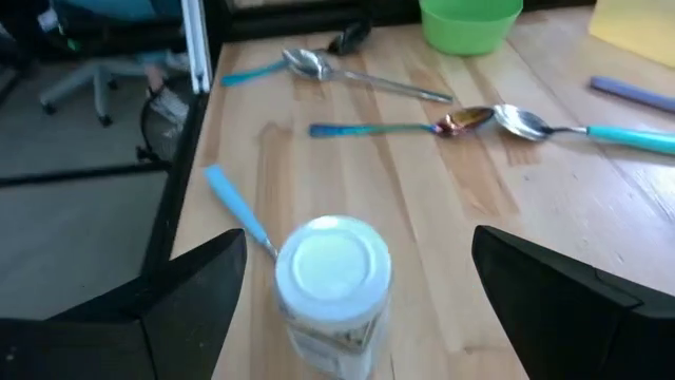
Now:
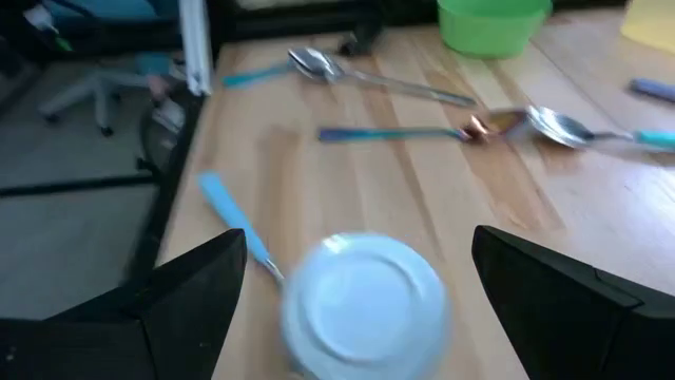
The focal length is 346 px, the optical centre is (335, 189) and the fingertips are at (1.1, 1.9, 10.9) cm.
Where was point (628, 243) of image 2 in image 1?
[569, 224]
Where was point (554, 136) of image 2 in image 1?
[516, 131]
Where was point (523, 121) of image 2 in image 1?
[491, 117]
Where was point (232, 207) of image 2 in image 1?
[234, 196]
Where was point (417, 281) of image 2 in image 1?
[375, 257]
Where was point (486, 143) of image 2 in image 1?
[455, 137]
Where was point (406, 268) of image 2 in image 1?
[369, 246]
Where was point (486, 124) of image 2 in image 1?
[457, 120]
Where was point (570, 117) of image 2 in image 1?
[531, 113]
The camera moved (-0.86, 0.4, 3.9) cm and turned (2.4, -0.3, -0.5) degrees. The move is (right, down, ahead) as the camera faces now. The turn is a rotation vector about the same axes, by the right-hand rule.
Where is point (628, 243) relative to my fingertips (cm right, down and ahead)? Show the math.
Same point in image 1: (569, 224)
Lens distortion: small
Without the rotation = (569, 224) rotated by (-2.4, 0.3, 0.5) degrees = (573, 241)
Disparity in x = 573 - 628 = -55 px
Pixels from centre = 573 - 335 = 238 px
Depth = (focal length × move right - pixels from centre × move ahead) / disparity = (346 × (-0.86) - 238 × 3.9) / (-55) = (-297.56 - 928.2) / (-55) = -1225.76 / (-55) = 22.3 cm
Right of the camera ≈ 19.1 cm
Down from the camera ≈ 3.6 cm
Offset = (right, down, depth) - fingertips = (19.1, 3.6, 22.3) - (1.1, 1.9, 10.9) = (18.0, 1.7, 11.4) cm
If I closed now, would that point be between the fingertips? no
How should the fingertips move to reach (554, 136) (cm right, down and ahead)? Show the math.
Same point in image 1: (516, 131)
Lens distortion: small
Without the rotation = (516, 131) rotated by (-2.4, 0.3, 0.5) degrees = (518, 147)
Disparity in x = 518 - 554 = -36 px
Pixels from centre = 518 - 335 = 183 px
Depth = (focal length × move right - pixels from centre × move ahead) / disparity = (346 × (-0.86) - 183 × 3.9) / (-36) = (-297.56 - 713.7) / (-36) = -1011.26 / (-36) = 28.1 cm
Right of the camera ≈ 18.0 cm
Down from the camera ≈ -4.3 cm
Offset = (right, down, depth) - fingertips = (18.0, -4.3, 28.1) - (1.1, 1.9, 10.9) = (16.9, -6.2, 17.2) cm
If I closed now, would that point be between the fingertips? no
